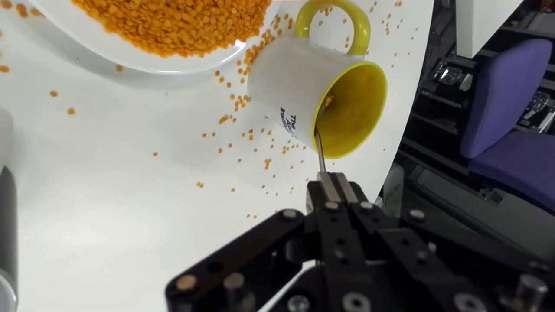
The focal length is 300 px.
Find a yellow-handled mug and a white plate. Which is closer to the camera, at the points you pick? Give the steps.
Yellow-handled mug: at (305, 77), depth ≈ 22.4 cm
White plate: at (81, 27), depth ≈ 17.3 cm
Compare the depths: 17.3 < 22.4
Answer: white plate
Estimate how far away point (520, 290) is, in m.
0.087
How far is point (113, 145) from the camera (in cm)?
23.0
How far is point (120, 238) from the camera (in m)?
0.275
